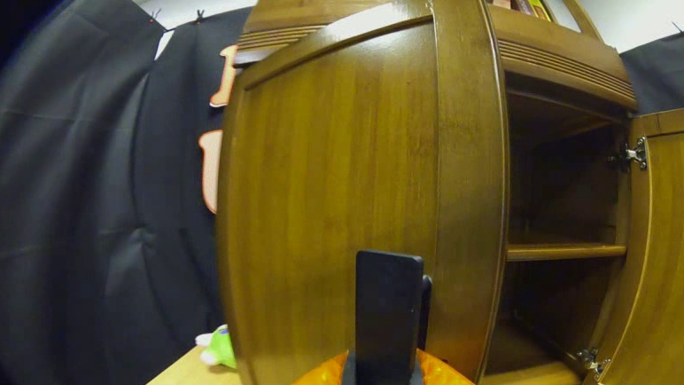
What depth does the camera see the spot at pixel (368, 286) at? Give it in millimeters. 101 millimeters
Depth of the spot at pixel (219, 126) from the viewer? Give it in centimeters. 90.5 centimeters
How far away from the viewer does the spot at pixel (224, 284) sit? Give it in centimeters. 30.2 centimeters
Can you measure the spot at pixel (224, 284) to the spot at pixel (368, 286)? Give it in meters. 0.264 meters
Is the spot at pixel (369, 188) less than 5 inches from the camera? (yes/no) no
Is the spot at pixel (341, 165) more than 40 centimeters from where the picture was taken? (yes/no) no
